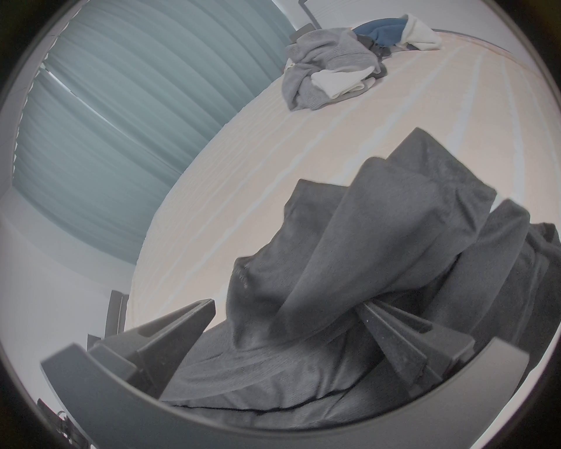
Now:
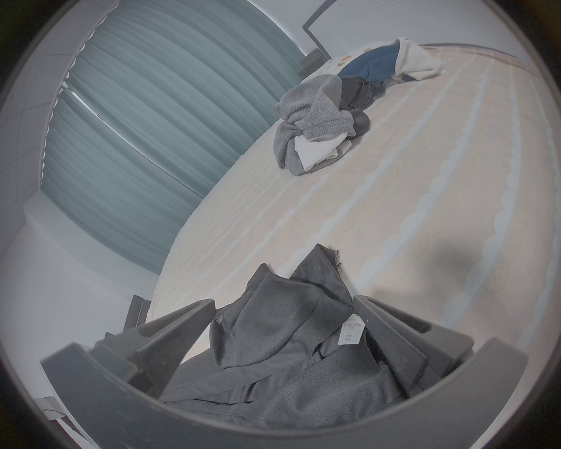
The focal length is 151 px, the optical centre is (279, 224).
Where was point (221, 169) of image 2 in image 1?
[201, 143]
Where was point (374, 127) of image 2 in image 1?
[391, 73]
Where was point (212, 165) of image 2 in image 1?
[192, 141]
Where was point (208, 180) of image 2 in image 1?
[187, 156]
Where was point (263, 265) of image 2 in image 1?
[302, 180]
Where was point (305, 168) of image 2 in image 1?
[330, 96]
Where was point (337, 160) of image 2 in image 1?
[363, 92]
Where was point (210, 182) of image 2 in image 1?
[189, 157]
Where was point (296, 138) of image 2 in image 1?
[314, 74]
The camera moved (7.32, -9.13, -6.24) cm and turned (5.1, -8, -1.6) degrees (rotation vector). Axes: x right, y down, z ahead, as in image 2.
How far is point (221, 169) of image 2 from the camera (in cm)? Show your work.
Same point in image 1: (201, 143)
Lens distortion: too large to triangulate
Estimated depth ≈ 139.3 cm
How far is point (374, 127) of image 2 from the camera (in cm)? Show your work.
Same point in image 1: (391, 73)
Lens distortion: too large to triangulate
Estimated depth ≈ 22.3 cm
